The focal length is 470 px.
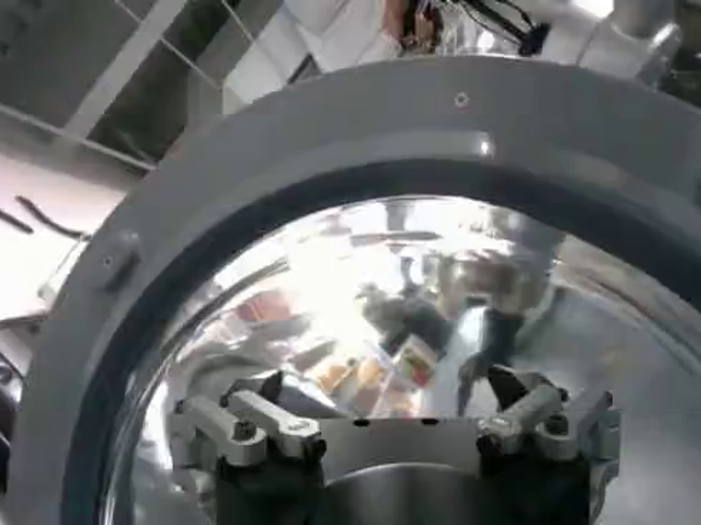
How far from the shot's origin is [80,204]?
3369 millimetres

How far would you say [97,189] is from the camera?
3.85 metres

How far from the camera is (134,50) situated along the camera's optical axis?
382.6cm

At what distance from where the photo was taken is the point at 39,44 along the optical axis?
3826mm

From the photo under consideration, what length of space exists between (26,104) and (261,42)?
218.7 centimetres

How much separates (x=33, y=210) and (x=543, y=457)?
3.29 metres

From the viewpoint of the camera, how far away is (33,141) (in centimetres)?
360.6

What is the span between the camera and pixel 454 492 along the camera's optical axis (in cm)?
12.7

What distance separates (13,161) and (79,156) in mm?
1010

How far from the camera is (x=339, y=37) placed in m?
5.21

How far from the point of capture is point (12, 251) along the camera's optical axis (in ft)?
7.62

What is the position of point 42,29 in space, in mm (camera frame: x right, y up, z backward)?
(-2438, 1847, -3823)

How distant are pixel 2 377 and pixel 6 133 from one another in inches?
143.44

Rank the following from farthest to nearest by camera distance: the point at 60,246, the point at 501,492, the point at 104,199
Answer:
the point at 104,199 > the point at 60,246 > the point at 501,492

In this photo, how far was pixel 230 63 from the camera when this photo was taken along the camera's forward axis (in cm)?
478.9

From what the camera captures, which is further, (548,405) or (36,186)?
(36,186)

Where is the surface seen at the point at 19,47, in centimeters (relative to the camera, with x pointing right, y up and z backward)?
(-263.1, 170.7, -384.6)

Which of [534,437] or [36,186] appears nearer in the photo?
[534,437]

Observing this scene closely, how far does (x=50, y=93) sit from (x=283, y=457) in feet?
14.99

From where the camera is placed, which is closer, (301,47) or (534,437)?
(534,437)

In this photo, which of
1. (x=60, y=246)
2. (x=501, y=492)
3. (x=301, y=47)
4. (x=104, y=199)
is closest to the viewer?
(x=501, y=492)

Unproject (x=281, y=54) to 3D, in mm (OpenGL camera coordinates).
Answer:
(-751, 2286, -5238)

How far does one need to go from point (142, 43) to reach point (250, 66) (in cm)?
131.3
